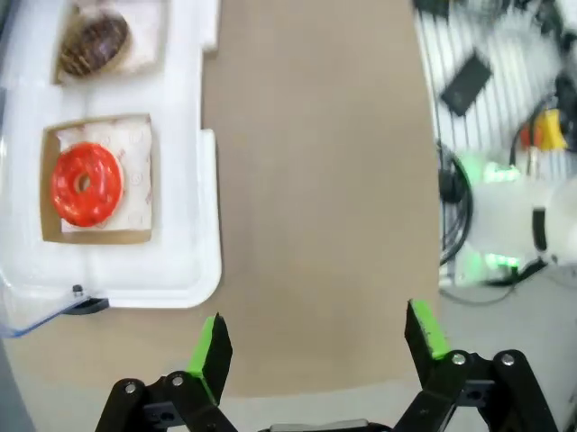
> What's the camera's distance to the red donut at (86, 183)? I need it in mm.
299
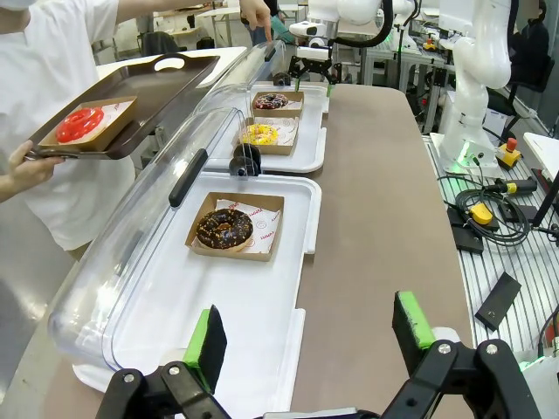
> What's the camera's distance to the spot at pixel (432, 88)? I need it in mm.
2140
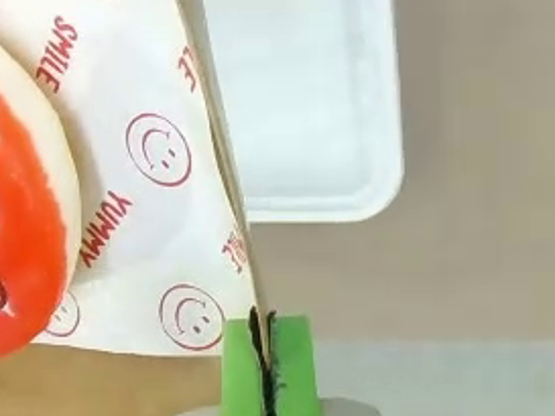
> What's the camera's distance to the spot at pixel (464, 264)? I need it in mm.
569
